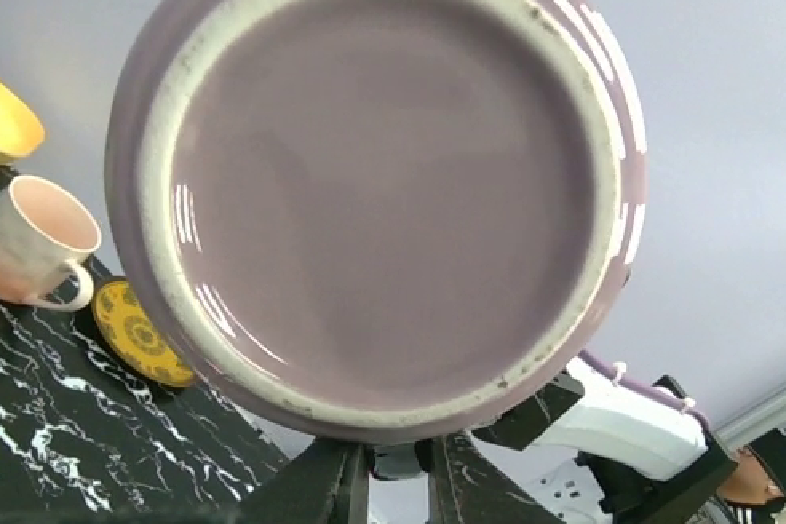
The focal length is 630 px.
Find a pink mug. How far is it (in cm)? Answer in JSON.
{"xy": [32, 237], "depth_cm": 52.5}
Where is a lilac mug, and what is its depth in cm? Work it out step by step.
Location: (377, 149)
Edge pixels: (107, 196), (644, 196)
Apparent size = 644 - 107 = 537 px
Actual size ≈ 8.1 cm
Distance from the camera = focal length · actual size / apparent size = 630 · 8.1 / 537 = 9.5 cm
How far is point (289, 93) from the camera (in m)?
0.087
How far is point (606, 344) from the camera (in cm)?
80.3
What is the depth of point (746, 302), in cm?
76.8
